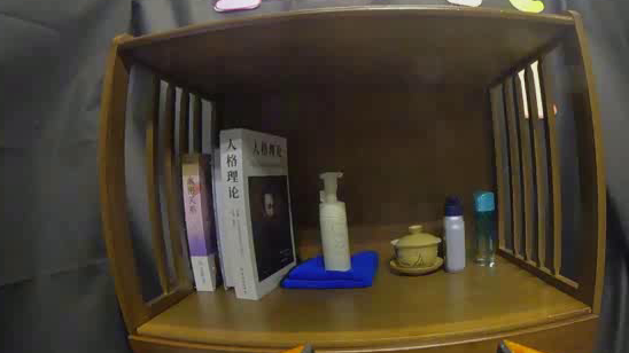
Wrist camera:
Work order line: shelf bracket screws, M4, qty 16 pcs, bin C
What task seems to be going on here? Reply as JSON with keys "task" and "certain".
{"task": "possibly picking, placing or tidying items on a shelf", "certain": false}
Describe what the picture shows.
A wooden shelf with slatted sides holds some books, a pump bottle on a folded blue cloth, a tan lidded cup on a saucer and two small bottles, with dark fabric hanging around it.
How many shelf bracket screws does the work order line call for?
It calls for 16 pcs.
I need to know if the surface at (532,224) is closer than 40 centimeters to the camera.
no
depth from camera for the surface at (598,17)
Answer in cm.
approx. 100.1 centimeters
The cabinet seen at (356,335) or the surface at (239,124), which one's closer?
the cabinet seen at (356,335)
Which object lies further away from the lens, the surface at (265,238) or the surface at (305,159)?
the surface at (305,159)
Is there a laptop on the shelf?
No, no laptop there.
